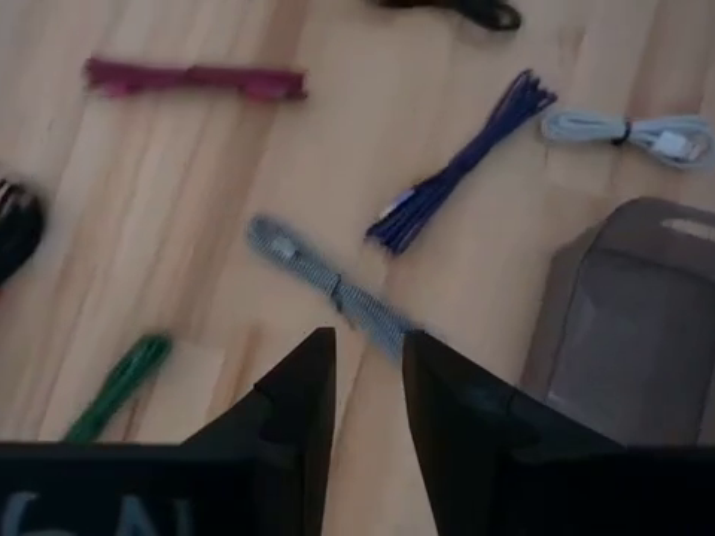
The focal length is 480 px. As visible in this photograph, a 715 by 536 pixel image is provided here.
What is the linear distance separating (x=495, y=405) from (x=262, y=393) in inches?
1.36

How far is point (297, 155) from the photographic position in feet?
1.178

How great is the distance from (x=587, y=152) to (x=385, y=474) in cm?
27.5

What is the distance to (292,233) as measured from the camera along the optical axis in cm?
35.3

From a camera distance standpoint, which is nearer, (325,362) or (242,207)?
(325,362)

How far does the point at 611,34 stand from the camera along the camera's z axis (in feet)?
1.227

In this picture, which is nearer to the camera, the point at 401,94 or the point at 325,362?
the point at 325,362

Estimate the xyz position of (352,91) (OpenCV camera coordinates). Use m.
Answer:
(-0.004, -0.133, 0.366)

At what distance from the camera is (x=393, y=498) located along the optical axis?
33.6cm

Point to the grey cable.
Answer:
(332,291)

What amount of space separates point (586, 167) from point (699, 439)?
205 mm

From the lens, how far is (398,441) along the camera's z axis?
1.114ft

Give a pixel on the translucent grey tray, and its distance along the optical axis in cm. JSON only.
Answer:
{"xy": [641, 322], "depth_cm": 34.8}

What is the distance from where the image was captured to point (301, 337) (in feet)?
1.132

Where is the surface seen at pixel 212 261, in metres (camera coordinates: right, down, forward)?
(-0.107, -0.005, 0.350)

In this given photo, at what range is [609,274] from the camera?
35.1cm

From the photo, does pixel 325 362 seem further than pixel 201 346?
No

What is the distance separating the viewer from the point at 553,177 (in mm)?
359

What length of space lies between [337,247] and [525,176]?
0.147 meters
